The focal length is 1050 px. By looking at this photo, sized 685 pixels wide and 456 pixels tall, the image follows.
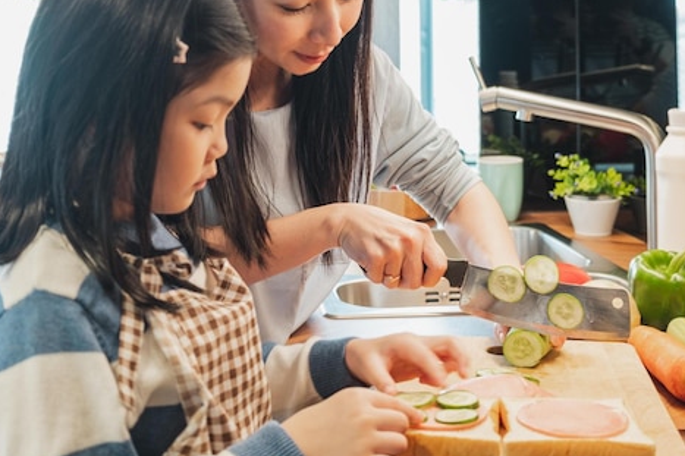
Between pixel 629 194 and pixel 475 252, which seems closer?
pixel 475 252

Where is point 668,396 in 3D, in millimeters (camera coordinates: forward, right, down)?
(1422, 443, 230)

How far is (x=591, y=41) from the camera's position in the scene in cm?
282

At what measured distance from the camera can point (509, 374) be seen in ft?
4.38

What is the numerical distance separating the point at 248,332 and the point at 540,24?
2.03 metres

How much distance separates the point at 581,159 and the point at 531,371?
1594 mm

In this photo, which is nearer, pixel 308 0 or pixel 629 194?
pixel 308 0

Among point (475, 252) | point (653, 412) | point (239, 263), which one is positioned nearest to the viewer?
point (653, 412)

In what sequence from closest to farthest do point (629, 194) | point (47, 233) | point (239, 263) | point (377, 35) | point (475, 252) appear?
point (47, 233)
point (239, 263)
point (475, 252)
point (629, 194)
point (377, 35)

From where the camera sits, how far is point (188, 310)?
1.06 meters

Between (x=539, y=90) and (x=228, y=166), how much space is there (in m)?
1.62

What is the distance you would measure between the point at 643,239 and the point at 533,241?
0.96 ft

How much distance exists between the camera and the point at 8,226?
3.16ft

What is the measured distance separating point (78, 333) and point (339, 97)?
83cm

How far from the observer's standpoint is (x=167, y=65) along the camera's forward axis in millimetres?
937

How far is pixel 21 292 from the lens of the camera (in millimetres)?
914

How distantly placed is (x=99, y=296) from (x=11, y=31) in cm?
427

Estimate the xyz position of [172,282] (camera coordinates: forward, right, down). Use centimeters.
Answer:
(106, -17, 5)

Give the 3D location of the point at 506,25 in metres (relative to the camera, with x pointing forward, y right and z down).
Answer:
(2.95, 0.47, -0.57)

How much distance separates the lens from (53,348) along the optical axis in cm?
89

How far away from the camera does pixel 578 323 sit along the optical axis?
1434 millimetres

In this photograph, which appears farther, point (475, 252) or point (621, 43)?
point (621, 43)

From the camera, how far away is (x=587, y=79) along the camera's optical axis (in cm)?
283
